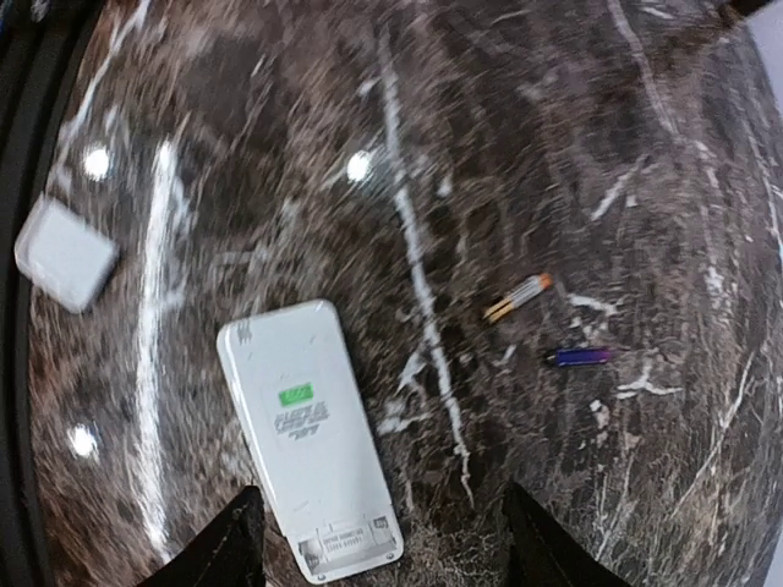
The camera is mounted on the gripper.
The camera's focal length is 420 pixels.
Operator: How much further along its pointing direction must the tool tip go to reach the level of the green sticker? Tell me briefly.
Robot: 7.8 centimeters ahead.
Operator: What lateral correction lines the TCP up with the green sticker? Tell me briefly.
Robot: For the green sticker: 3.5 centimeters left.
